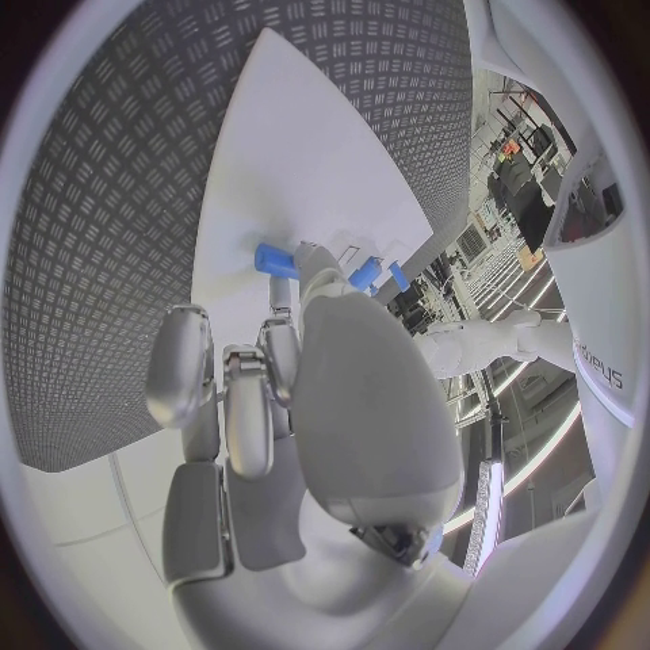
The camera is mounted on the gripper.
Could you estimate how far point column 236, row 298 is from the camera, in cm? Just the number.

13.8

In this picture, how far from the camera is point column 417, row 192, in cm? Just the number.

16.0

Distance of point column 474, row 252 relative to point column 236, row 298, in cm? Just the number.

277.2

distance camera point column 474, row 252
Report lengths in cm. Just the number.

179.4

From this vantage point, how far off is point column 354, row 192, in cm? Just the number.

11.7

Roughly how far is point column 377, row 234 from point column 220, row 318 in the actual scene, in cm? Just the number.

17.3

How far from the camera would you say point column 203, row 256 is, in cm? Just the number.

8.9

Going by depth from the camera, is point column 220, row 318 the nearer one relative to point column 377, row 234? (yes/no)

Yes

